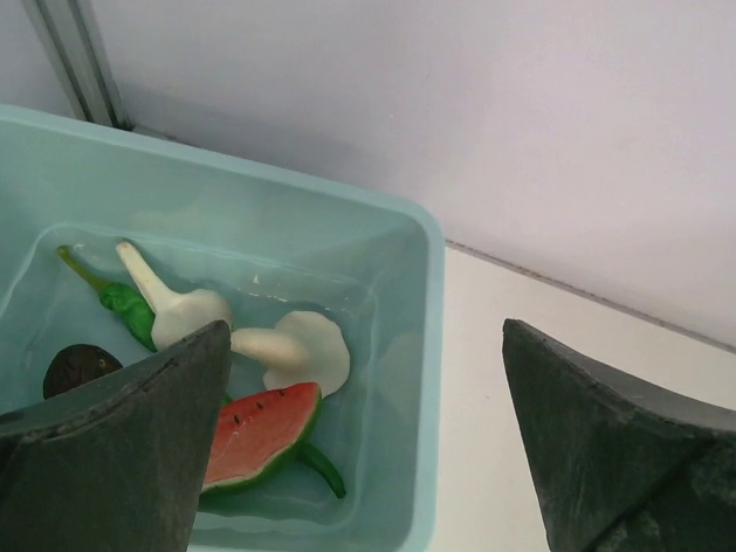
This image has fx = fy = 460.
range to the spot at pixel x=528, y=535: 0.365m
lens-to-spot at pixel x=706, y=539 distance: 0.064m
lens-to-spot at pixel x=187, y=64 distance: 0.370m
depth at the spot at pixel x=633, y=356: 0.463m
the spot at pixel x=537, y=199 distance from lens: 0.394m
